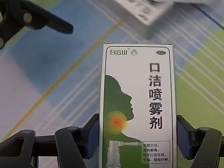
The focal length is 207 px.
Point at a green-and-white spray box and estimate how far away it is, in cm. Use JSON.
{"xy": [138, 107], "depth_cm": 13.1}
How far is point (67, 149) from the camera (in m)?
0.075
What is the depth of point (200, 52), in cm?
18.8
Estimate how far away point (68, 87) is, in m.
0.170
